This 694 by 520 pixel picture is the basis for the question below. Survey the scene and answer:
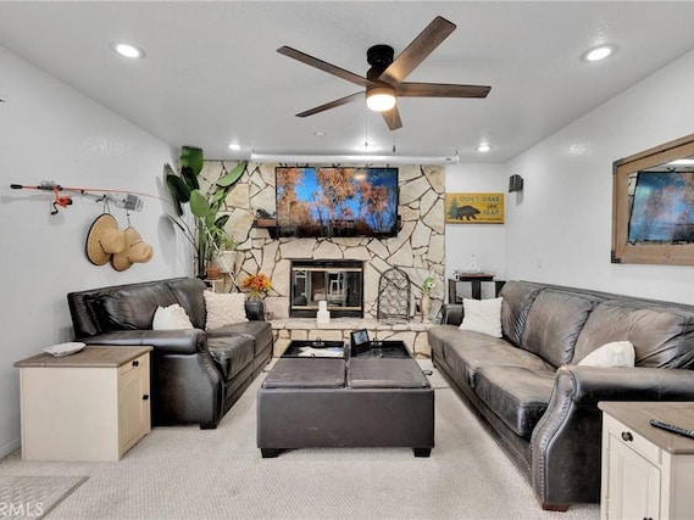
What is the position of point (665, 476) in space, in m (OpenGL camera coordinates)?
(1.12, -0.76, -1.30)

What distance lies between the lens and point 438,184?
5.36 meters

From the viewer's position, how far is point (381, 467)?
232 cm

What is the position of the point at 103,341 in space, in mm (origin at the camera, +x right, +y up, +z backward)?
(-1776, -595, -2781)

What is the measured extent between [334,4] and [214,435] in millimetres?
2876

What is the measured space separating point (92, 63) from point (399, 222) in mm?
3688

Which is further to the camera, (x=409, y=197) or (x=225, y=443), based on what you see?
(x=409, y=197)

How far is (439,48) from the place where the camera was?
2347 millimetres

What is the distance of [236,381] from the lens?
3252 mm

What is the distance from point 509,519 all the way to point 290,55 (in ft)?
8.50

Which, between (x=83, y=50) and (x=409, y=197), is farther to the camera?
(x=409, y=197)

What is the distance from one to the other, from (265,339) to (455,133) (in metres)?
3.04

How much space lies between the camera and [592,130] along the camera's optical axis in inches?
132

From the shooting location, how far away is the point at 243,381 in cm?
350

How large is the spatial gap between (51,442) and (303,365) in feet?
5.33

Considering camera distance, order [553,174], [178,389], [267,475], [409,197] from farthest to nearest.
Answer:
[409,197] → [553,174] → [178,389] → [267,475]

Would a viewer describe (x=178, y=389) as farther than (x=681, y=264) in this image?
Yes

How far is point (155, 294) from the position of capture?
355 centimetres

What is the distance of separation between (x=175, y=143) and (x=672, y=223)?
16.1ft

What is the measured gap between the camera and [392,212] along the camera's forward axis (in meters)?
5.07

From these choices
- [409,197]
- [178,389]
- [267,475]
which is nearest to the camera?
[267,475]

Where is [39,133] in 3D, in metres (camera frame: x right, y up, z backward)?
(-2.20, 0.91, -2.74)

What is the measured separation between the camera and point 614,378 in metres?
1.78
